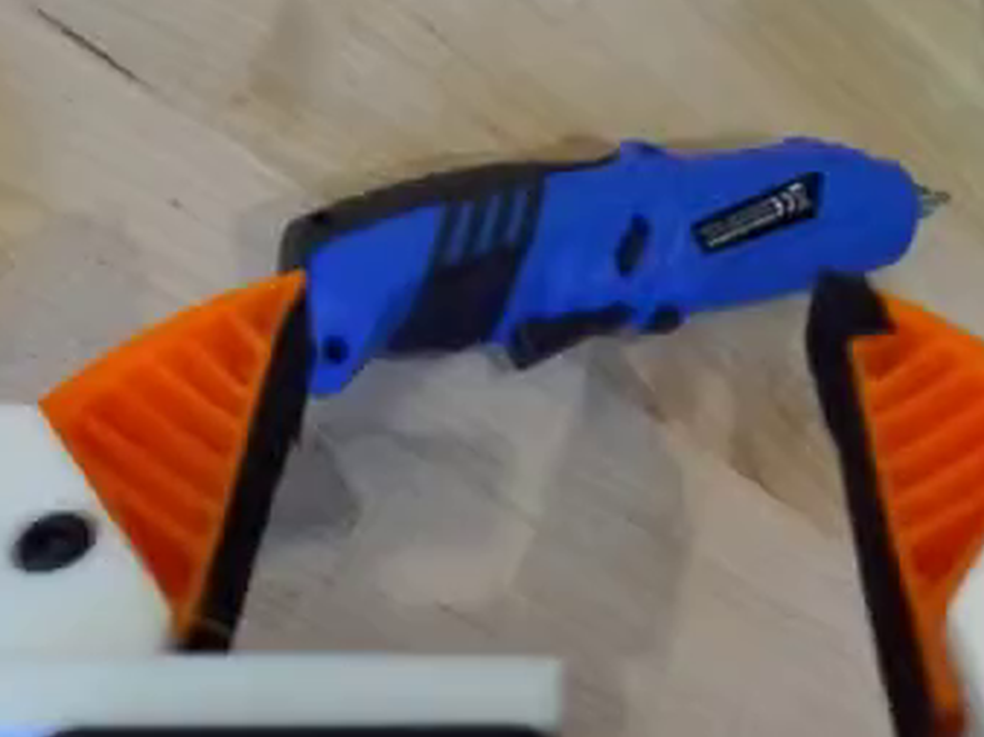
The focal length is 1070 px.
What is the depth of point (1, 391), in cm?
24.4
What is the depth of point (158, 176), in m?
0.268
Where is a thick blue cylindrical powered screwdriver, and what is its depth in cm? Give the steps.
Position in the image: (516, 257)
Opposite edges: (596, 162), (625, 331)
Apparent size = √((625 - 596)² + (331 - 162)²) = 171 px
True size ≈ 4.6 cm
Depth = focal length × true size / apparent size = 1070 × 4.6 / 171 = 28.8 cm
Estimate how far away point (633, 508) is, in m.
0.311
